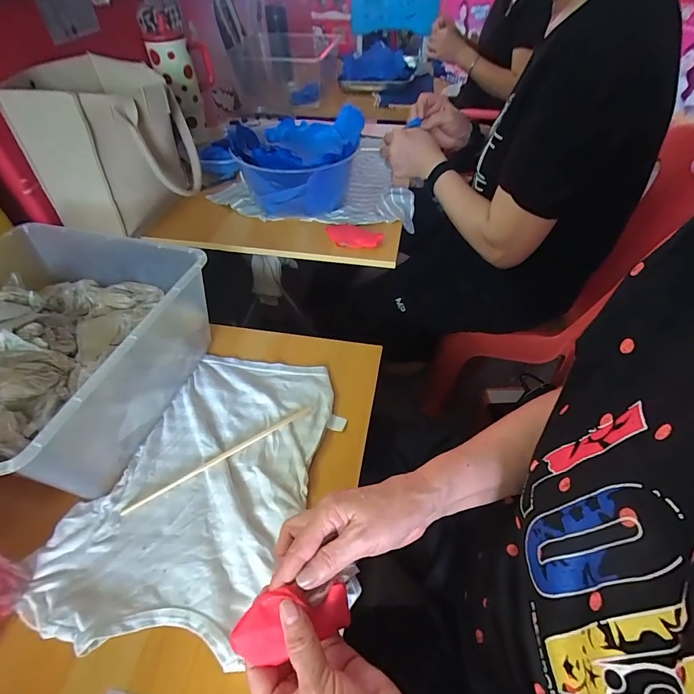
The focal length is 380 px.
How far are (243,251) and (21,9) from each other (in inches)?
20.42

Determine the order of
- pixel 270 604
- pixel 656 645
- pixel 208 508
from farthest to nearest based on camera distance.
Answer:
1. pixel 208 508
2. pixel 270 604
3. pixel 656 645

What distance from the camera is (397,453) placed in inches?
18.68

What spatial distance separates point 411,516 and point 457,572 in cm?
14.4

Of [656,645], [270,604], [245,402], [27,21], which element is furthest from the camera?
[27,21]

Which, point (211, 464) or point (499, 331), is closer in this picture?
point (211, 464)

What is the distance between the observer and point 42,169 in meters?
0.60

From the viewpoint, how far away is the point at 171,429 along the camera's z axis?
470mm

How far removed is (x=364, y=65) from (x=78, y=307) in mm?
1321

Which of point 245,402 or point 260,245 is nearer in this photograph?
point 245,402

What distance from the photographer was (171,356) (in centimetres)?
50.5

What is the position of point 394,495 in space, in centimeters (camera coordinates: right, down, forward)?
(3.8, 11.9, 30.9)

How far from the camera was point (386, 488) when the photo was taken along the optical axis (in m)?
0.32

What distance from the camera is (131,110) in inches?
22.04

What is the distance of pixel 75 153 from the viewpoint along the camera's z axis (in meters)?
0.57

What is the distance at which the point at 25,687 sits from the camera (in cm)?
31.8

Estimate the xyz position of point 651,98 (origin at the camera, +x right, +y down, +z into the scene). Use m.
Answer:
(0.404, -0.330, 0.510)

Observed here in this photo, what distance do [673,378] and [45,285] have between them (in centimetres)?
72.2

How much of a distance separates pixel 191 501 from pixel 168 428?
0.10m

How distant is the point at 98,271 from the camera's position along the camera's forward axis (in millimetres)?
553

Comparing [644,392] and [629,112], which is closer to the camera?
[644,392]

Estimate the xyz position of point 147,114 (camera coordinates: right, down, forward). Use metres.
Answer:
(-0.302, -0.352, 0.583)

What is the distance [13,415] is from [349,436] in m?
0.36
